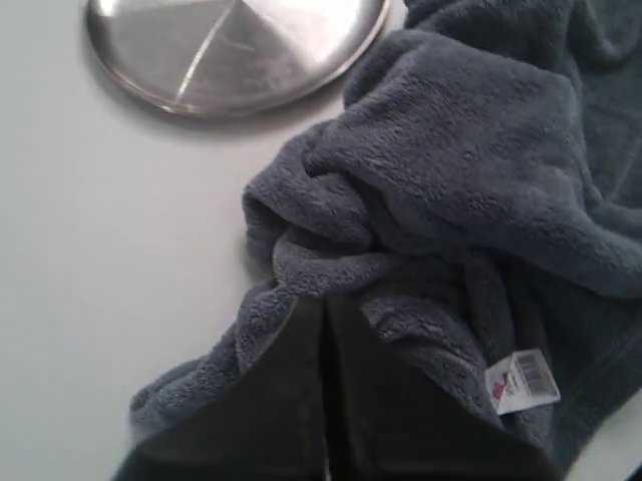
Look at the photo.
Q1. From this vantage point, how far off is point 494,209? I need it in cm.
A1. 26 cm

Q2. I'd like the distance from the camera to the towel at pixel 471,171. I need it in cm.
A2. 27 cm

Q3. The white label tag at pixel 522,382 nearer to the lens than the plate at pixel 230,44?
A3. yes

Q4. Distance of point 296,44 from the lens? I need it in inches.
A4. 16 in

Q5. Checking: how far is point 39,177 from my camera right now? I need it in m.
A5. 0.39 m

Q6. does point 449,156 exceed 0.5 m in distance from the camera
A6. no

